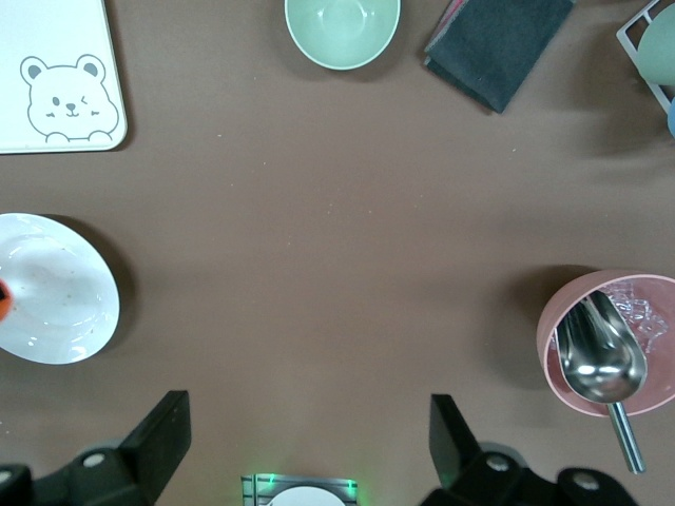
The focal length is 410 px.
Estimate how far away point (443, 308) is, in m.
0.58
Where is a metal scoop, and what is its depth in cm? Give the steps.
Position in the image: (605, 348)
Edges: (589, 400), (645, 365)
Span in pixels = sqrt((645 - 589)**2 + (400 - 365)**2) = 66 px
True span ~ 8.1 cm
Distance = focal length * true span / span in pixels = 410 * 8.1 / 66 = 50.3 cm
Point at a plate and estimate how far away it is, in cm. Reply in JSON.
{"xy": [59, 291], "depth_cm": 58.2}
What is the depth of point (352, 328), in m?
0.60
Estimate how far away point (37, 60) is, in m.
0.49
